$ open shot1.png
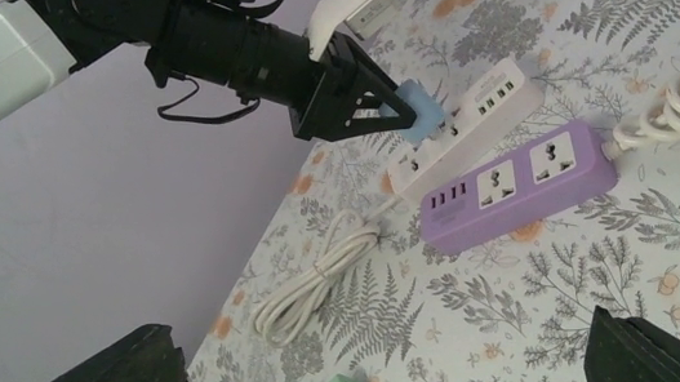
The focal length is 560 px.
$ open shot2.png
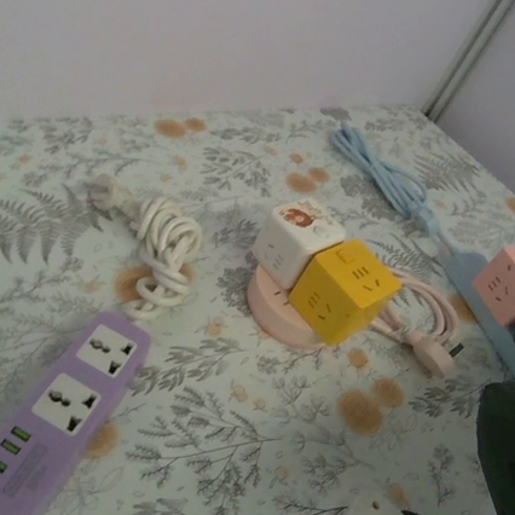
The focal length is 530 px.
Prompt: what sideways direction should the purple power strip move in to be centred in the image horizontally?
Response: Right

